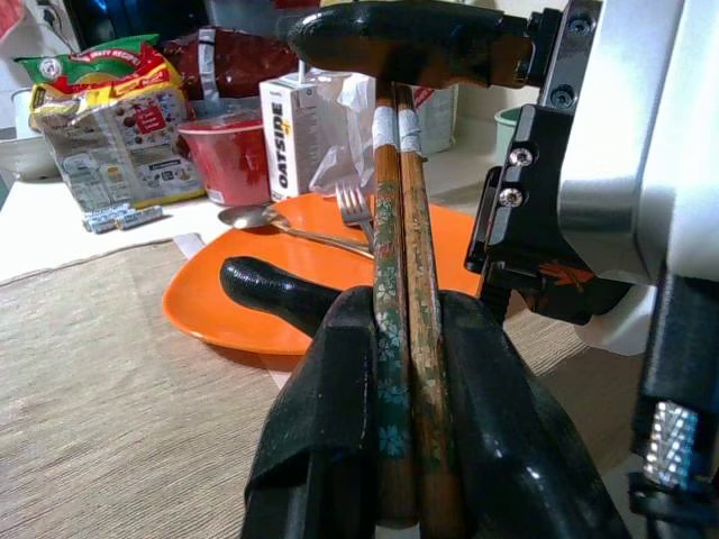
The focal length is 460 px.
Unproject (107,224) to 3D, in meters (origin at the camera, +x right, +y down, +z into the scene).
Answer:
(-0.263, -0.044, 0.462)

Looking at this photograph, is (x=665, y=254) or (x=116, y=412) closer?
(x=665, y=254)

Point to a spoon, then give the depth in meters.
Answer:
[282,225], 0.396 meters

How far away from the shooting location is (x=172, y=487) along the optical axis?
18.8 centimetres

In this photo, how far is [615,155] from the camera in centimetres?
6.3

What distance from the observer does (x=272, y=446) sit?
0.060 meters

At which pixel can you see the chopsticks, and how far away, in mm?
(399, 292), 83 mm

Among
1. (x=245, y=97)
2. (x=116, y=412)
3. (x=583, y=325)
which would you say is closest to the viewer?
(x=583, y=325)

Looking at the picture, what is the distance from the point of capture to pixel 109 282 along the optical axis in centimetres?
35.8

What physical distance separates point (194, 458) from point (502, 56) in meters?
0.198

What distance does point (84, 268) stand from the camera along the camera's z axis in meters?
0.383

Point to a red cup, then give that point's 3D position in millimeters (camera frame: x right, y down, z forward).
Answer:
(226,155), at (-139, -113, 459)

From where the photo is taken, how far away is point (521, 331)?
0.855ft

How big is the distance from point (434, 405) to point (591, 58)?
0.058 meters

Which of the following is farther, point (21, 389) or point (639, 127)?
point (21, 389)

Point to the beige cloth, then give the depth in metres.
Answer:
(102,372), 0.260 metres

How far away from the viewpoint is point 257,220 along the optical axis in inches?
15.84

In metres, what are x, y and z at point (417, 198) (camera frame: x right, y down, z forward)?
(0.013, -0.017, 0.109)

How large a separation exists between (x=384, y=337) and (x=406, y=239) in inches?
1.18

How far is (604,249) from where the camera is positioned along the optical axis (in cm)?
7.1

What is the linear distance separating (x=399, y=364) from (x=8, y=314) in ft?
1.206

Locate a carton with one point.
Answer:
(294, 128)

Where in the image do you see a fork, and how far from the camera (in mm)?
[356,207], 416 mm
